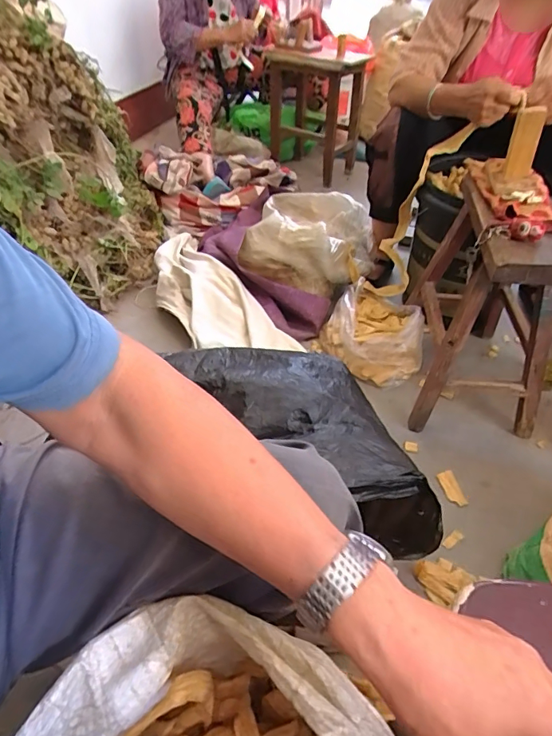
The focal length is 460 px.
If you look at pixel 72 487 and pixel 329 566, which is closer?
pixel 329 566

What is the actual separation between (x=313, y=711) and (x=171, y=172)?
62.47 inches

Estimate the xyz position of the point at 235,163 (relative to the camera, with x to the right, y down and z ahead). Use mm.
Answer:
(-160, -811, 1820)

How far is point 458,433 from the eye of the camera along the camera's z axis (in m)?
1.062

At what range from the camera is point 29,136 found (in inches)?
42.13

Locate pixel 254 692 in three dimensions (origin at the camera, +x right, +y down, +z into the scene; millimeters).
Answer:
(-23, 358, 507)

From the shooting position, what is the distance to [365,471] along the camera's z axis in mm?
633

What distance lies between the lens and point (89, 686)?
38.2 cm

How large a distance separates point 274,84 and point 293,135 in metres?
0.348

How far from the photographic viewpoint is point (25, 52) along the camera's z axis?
1081 millimetres

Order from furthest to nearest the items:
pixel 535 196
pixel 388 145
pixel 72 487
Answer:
pixel 388 145, pixel 535 196, pixel 72 487

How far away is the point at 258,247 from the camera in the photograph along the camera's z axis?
130.4cm

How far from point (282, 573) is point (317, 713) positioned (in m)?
0.178

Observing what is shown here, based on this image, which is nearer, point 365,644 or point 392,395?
point 365,644

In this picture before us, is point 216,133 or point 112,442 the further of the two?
point 216,133

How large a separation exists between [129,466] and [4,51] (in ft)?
4.029

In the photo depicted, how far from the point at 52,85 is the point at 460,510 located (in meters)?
1.356

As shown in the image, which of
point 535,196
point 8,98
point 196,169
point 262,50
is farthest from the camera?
point 262,50

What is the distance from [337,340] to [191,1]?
63.73 inches

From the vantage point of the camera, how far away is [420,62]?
0.998m

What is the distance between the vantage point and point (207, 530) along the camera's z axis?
28.2 centimetres

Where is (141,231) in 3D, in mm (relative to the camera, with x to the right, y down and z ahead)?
(-448, -456, 1530)

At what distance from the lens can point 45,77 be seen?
3.641 ft
